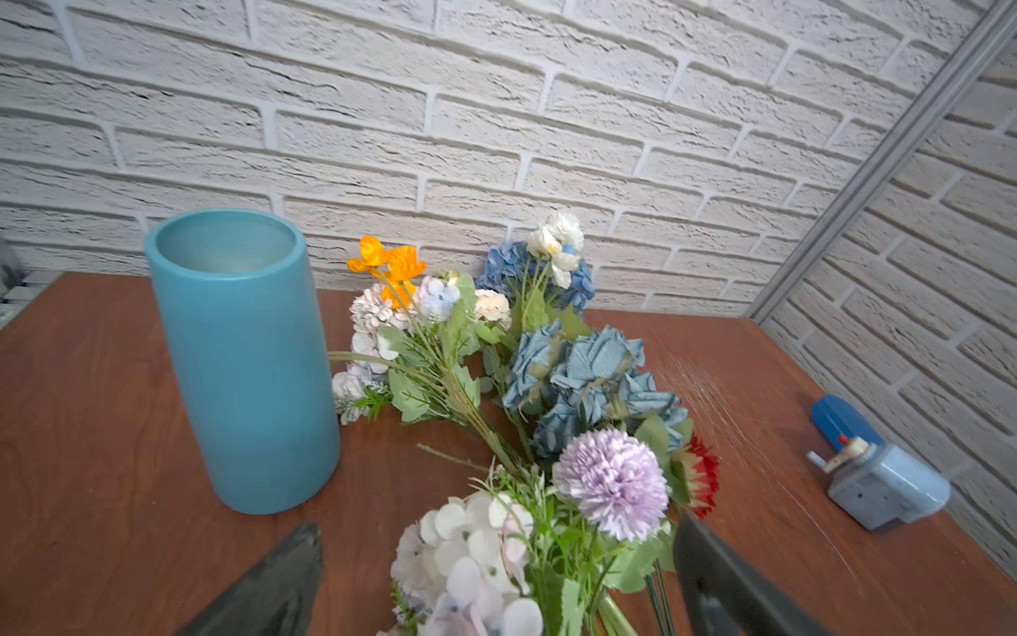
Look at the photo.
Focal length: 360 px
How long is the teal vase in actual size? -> Around 21.9 centimetres
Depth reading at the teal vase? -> Around 22.0 centimetres
